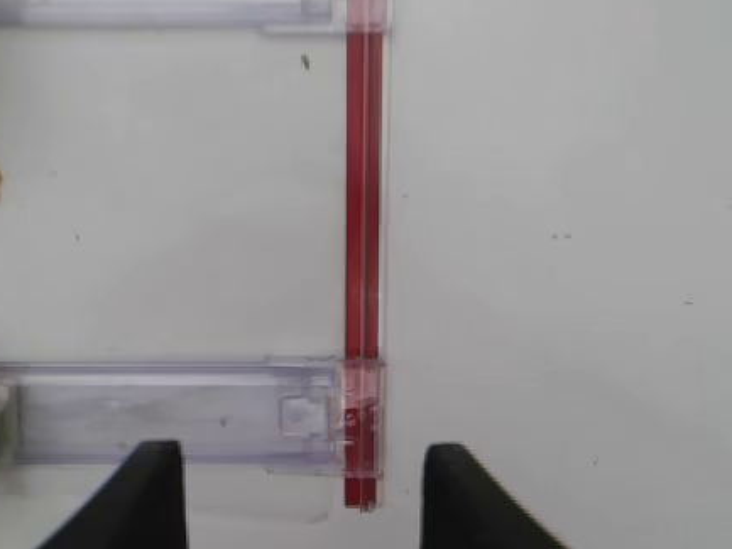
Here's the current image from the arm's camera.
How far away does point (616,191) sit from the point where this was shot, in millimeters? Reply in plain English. The distance from the camera to point (616,191) is 245mm.
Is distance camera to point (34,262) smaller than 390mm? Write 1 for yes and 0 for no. 1
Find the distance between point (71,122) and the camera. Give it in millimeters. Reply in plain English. From where the picture was taken, point (71,122) is about 231mm away.
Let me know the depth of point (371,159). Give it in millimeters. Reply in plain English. The distance between the camera and point (371,159) comes out to 239mm.
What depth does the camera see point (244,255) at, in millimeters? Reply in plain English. Point (244,255) lies at roughly 243mm from the camera.
